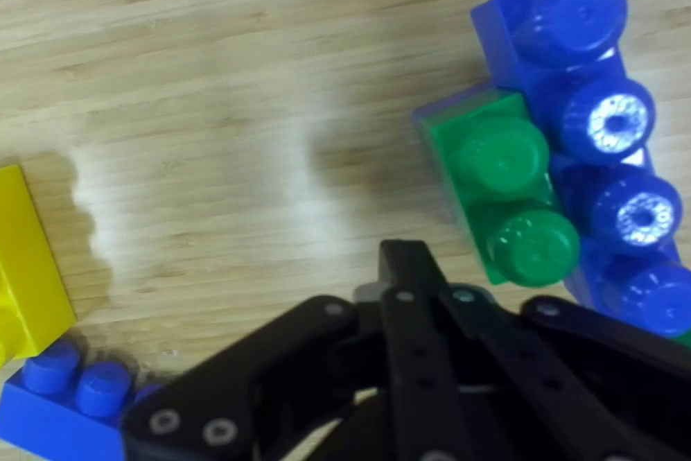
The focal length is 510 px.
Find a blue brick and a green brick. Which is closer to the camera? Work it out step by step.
Blue brick: pixel (64, 401), depth ~ 28.0 cm
Green brick: pixel (486, 143), depth ~ 15.9 cm
Compare the depths: 15.9 < 28.0
Closer: green brick
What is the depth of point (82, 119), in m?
0.26
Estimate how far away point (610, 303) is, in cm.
16.9
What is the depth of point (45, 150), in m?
0.27
